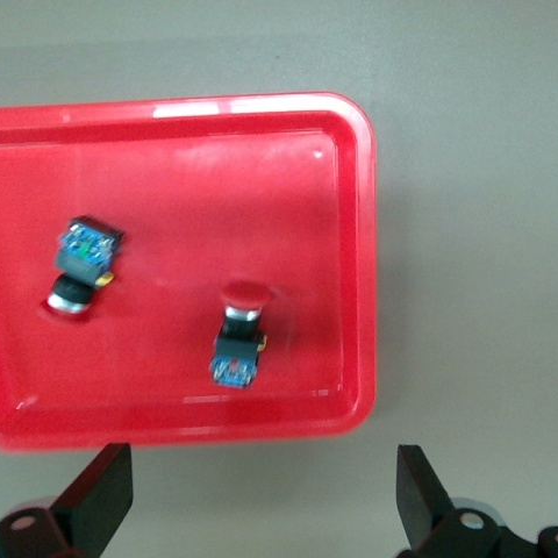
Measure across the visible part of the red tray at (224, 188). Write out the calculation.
Real span ≈ 26.2 cm
Edges: (142, 101), (158, 443)
Span in the image = √((158 - 142)² + (443 - 101)²) = 342 px
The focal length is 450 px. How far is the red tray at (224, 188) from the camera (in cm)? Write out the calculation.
Depth = focal length · real span / span in the image = 450 · 26.2 / 342 = 34.5 cm
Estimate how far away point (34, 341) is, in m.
0.37
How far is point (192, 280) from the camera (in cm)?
35.7
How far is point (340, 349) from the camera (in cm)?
37.8
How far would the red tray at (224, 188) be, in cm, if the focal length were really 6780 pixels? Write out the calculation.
Depth = focal length · real span / span in the image = 6780 · 26.2 / 342 = 519.4 cm
